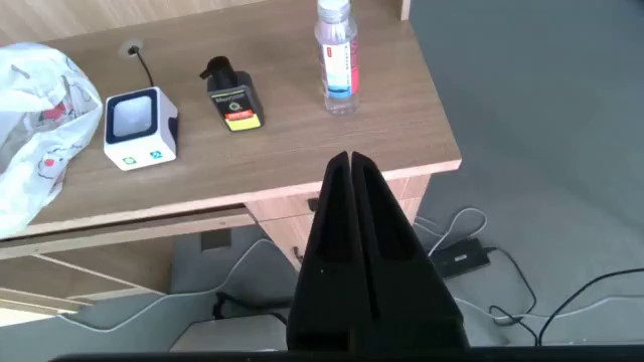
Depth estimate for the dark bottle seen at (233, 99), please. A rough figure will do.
49 centimetres
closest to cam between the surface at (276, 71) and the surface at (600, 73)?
The surface at (276, 71)
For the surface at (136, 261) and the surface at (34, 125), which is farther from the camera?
The surface at (136, 261)
